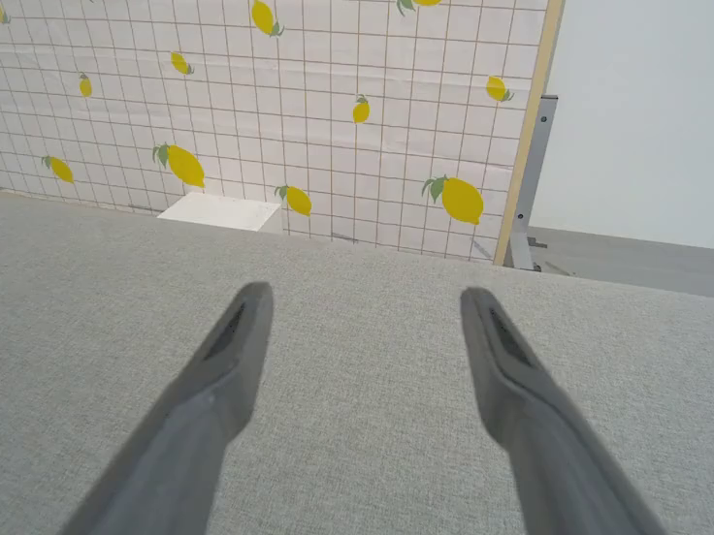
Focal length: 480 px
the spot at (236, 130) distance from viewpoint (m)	0.940
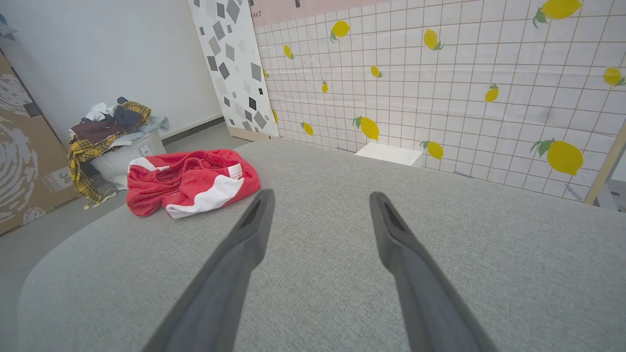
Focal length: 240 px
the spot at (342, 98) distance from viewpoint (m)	0.972
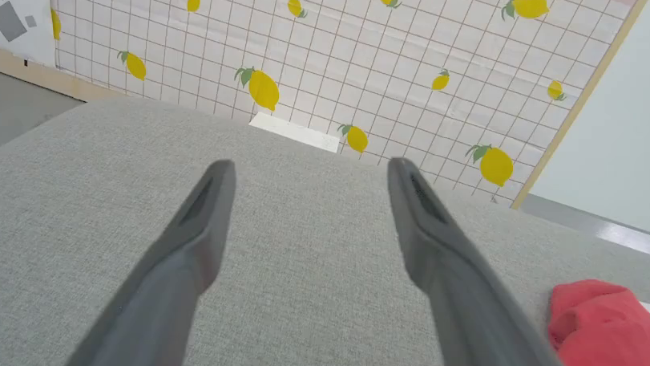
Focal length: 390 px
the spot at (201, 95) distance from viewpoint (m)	0.956
